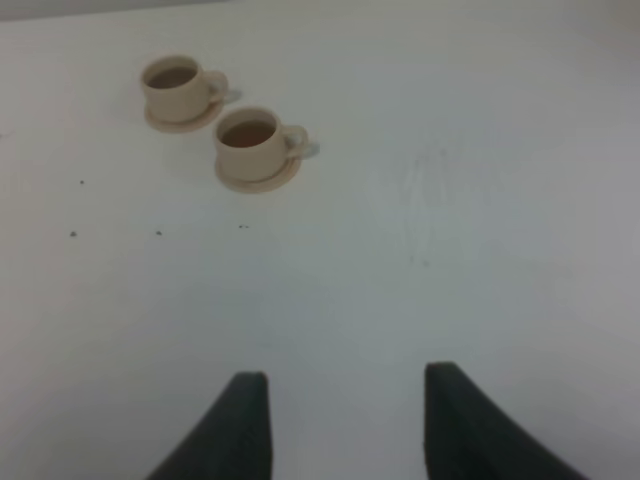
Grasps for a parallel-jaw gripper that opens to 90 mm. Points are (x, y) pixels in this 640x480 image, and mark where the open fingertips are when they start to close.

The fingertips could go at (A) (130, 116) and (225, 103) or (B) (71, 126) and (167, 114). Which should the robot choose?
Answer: A

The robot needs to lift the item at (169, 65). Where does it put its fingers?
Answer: [[152, 121], [228, 75]]

